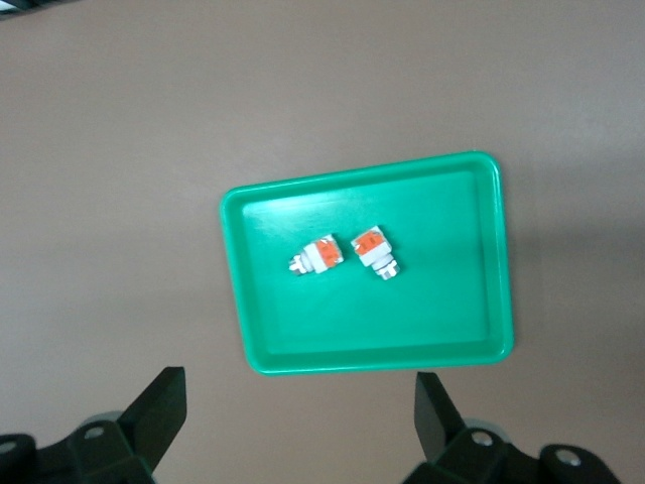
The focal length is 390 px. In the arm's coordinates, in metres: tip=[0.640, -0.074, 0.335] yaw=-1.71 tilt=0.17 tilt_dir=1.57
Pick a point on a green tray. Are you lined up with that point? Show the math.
Green tray: at (441, 313)
Spot straight below the gripper: (362, 264)
Offset right in the image ≈ 0.100 m
Offset up in the image ≈ -0.062 m
Image right, in the arm's axes = (cos(yaw), sin(yaw)) = (cos(-1.71), sin(-1.71)) = (-0.139, -0.990)
Image up, in the arm's axes = (-sin(yaw), cos(yaw)) = (0.990, -0.139)
Move = offset right * image right + offset up * image up = 0.100 * (-0.139, -0.990) + (-0.062) * (0.990, -0.139) = (-0.075, -0.090) m
Target = tip + move = (0.640, -0.074) + (-0.075, -0.090) = (0.565, -0.164) m
Distance to move = sqrt((-0.075)^2 + (-0.090)^2) = 0.117 m
Lined up (within 0.02 m)? 0.117 >= 0.02, so no
